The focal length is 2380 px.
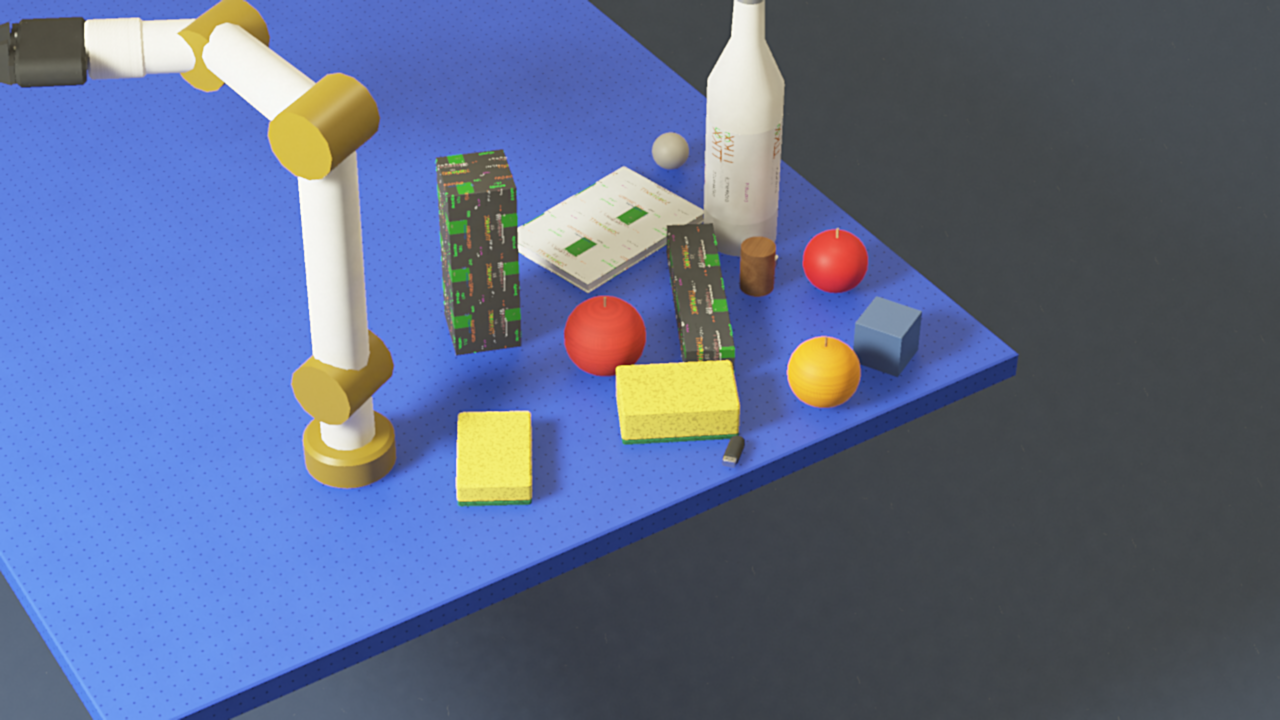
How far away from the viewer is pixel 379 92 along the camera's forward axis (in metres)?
2.687

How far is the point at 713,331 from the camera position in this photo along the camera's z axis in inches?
90.28

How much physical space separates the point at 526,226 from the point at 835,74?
1568 mm

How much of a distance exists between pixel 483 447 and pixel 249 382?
0.264m

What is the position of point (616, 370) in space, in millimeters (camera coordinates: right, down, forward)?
(-22, 10, 2244)

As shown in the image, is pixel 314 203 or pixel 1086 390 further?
pixel 1086 390

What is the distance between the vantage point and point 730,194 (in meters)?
2.403

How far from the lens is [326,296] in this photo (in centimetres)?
204.6

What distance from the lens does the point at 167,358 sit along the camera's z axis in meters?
2.313

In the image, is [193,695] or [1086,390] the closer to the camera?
[193,695]

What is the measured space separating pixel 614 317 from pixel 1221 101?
1.933m

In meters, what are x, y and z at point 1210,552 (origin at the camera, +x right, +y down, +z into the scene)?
(0.733, 0.247, 3.050)

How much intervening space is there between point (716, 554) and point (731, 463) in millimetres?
867

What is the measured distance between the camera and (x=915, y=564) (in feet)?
9.937

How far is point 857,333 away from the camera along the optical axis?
2.292 metres

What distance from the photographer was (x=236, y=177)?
8.378 ft

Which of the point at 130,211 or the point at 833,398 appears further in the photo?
the point at 130,211
